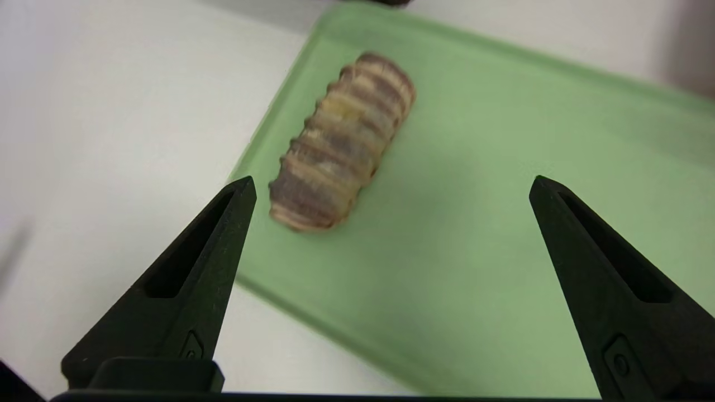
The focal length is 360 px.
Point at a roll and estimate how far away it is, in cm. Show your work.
Location: (343, 139)
Edges: (287, 226), (395, 64)
Apparent size = sqrt((395 - 287)**2 + (226 - 64)**2) = 195 px
Actual size ~ 14.9 cm
Depth = focal length * actual size / apparent size = 360 * 14.9 / 195 = 27.5 cm
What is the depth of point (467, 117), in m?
0.29
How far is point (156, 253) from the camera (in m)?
0.32
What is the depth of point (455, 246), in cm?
27.3
